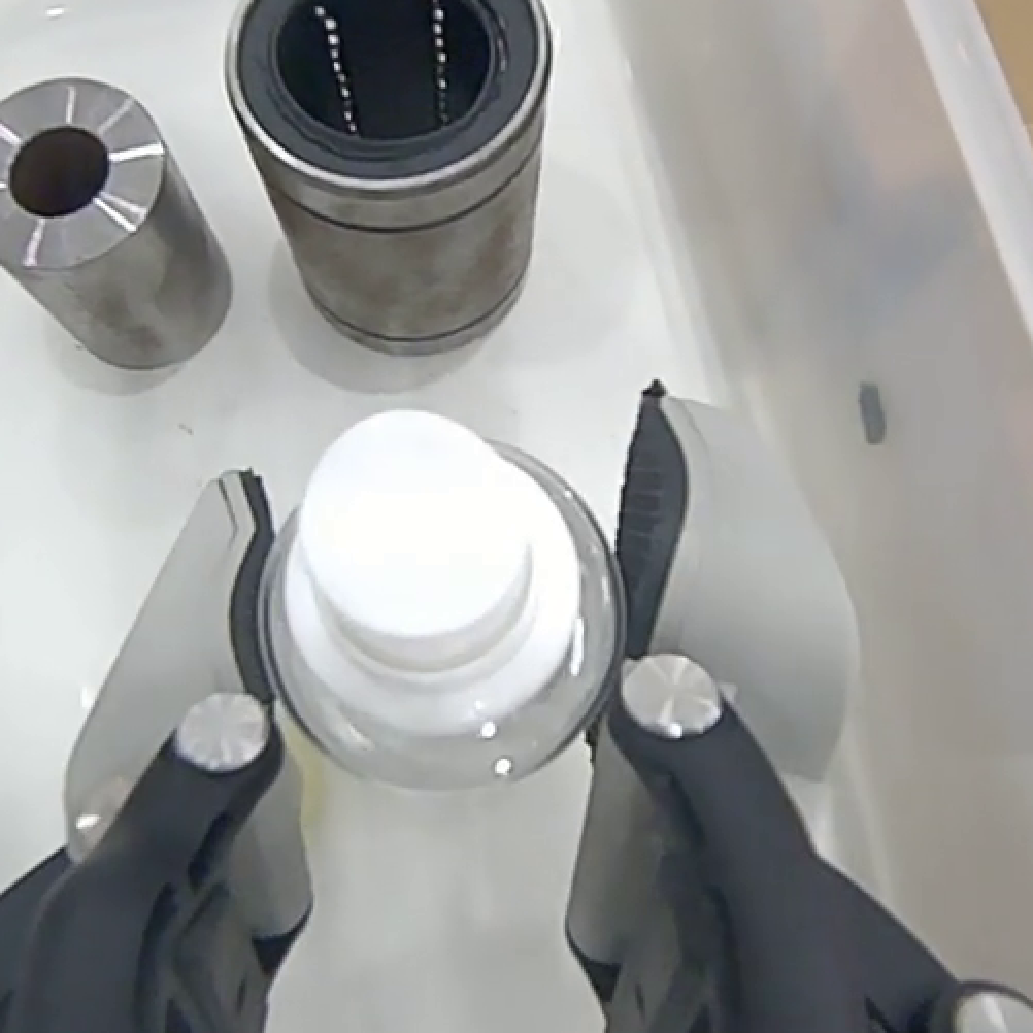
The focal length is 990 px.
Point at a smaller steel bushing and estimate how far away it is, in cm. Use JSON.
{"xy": [85, 246], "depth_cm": 16.9}
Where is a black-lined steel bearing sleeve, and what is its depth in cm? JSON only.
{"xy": [398, 155], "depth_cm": 14.9}
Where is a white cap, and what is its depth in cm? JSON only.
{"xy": [415, 584], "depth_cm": 9.0}
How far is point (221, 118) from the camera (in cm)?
23.3
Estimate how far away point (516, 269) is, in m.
0.201
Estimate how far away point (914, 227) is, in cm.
13.4
